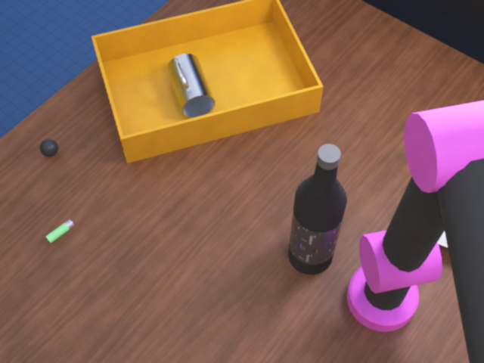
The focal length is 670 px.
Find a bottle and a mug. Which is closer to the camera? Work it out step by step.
Bottle: at (318, 215), depth: about 95.6 cm
Mug: at (190, 85), depth: about 124.9 cm
Compare the depths: 95.6 < 124.9
Closer: bottle
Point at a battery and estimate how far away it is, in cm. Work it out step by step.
Pixel: (60, 231)
Opposite edges: (48, 239), (72, 222)
Span in pixels = sqrt((72 - 48)^2 + (239 - 222)^2) = 29 px
Physical span: about 4.9 cm
Depth = focal length * physical span / span in pixels = 670 * 4.9 / 29 = 113.2 cm
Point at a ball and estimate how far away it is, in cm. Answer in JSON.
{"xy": [49, 147], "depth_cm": 122.2}
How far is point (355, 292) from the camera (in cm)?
106.5
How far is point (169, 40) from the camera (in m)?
1.375
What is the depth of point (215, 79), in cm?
134.1
